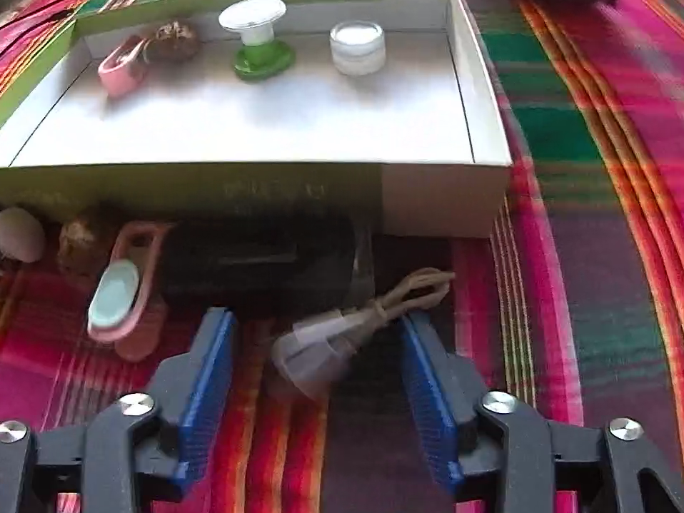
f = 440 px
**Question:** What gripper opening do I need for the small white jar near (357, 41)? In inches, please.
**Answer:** roughly 1.0 inches

